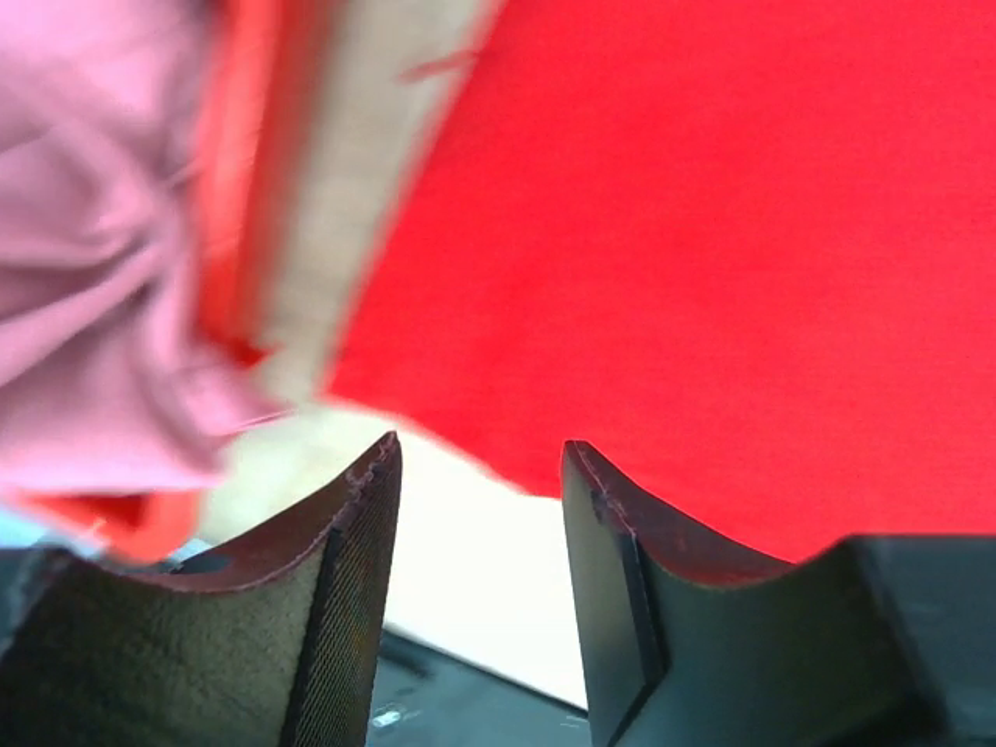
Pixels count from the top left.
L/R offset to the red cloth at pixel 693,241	Right by 7.7 centimetres
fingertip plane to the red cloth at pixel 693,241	10.2 centimetres
